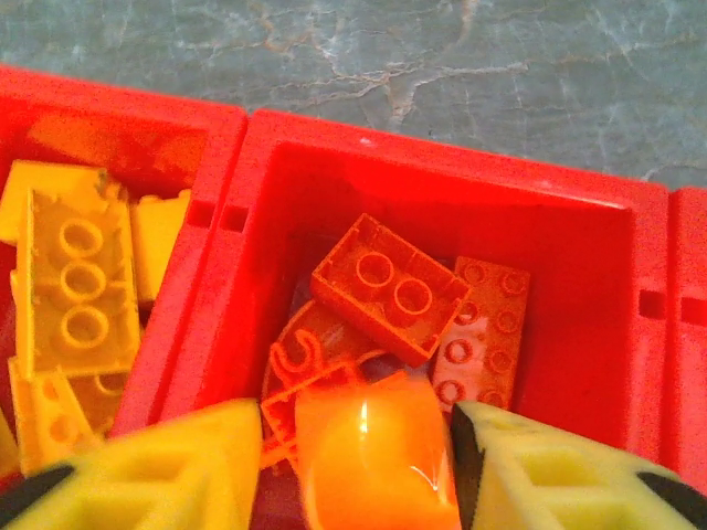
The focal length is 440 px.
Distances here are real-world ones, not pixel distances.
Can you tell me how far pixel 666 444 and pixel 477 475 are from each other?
2.30 inches

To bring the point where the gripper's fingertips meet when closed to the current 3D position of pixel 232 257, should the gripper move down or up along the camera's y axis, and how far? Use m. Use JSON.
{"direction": "up", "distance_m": 0.037}

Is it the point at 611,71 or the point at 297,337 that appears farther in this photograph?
the point at 611,71

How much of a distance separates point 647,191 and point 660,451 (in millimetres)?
67

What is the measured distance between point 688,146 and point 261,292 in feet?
0.697

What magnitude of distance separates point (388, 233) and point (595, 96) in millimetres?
143

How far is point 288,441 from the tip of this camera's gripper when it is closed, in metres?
0.050

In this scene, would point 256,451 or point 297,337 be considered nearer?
point 256,451

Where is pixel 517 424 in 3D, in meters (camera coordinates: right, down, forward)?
(0.031, 0.029, 0.079)

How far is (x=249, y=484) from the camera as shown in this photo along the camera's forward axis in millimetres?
89

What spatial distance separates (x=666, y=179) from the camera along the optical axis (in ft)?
0.663

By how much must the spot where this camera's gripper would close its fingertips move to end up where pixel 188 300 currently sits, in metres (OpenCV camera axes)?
(-0.043, -0.026, 0.019)

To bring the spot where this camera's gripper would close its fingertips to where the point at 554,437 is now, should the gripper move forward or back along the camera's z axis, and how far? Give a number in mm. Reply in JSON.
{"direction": "back", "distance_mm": 21}

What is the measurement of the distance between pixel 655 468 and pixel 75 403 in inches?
6.38

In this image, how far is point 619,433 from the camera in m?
0.106

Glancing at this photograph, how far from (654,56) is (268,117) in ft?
0.694

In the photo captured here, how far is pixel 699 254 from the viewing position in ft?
0.367

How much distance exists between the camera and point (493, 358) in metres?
0.173

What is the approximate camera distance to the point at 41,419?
0.544 ft

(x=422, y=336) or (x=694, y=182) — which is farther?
(x=694, y=182)

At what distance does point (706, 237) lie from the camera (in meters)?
0.113

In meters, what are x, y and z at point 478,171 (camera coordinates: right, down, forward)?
(0.036, -0.026, 0.121)

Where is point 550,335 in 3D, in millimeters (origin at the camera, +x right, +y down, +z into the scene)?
(73, 25, 155)

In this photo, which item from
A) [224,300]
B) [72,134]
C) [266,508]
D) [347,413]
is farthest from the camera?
[266,508]

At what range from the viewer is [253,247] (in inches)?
4.81

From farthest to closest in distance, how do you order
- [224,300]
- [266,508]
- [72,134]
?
[266,508] → [72,134] → [224,300]

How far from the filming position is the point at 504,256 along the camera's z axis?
0.170 metres
